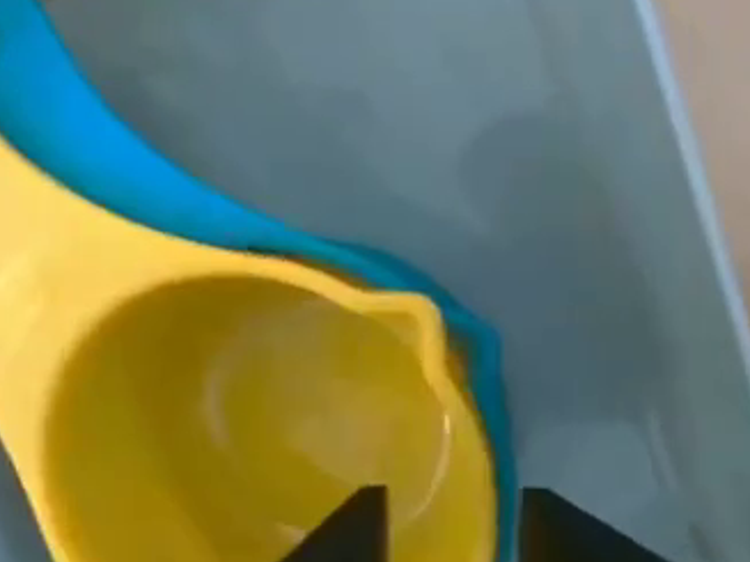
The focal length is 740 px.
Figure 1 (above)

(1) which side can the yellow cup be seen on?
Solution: left
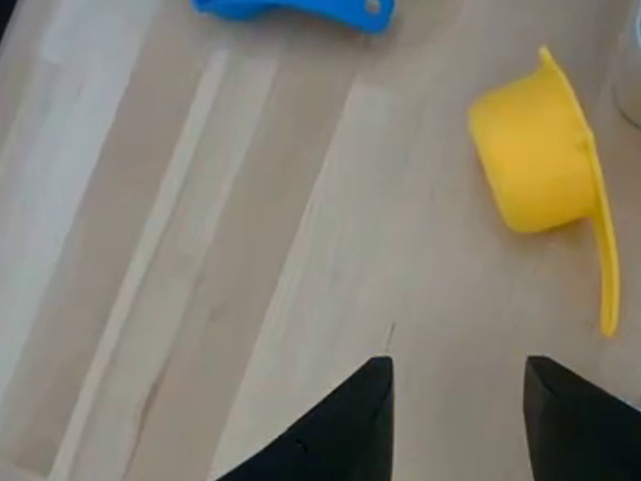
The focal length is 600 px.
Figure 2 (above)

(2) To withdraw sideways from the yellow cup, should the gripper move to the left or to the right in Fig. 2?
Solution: left
